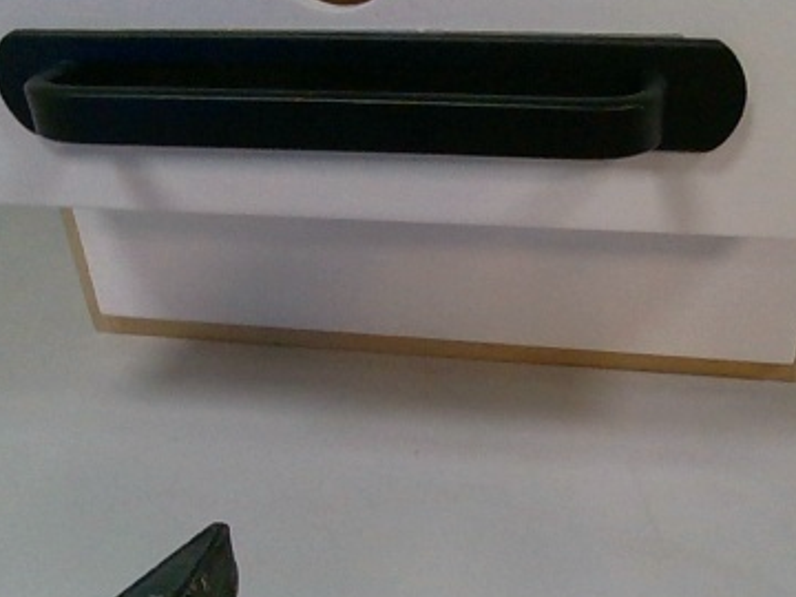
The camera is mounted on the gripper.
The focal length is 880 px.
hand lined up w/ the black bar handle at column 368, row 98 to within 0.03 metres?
no
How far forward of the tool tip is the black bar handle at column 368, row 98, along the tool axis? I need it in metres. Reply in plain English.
Roughly 0.148 metres ahead of the tips.
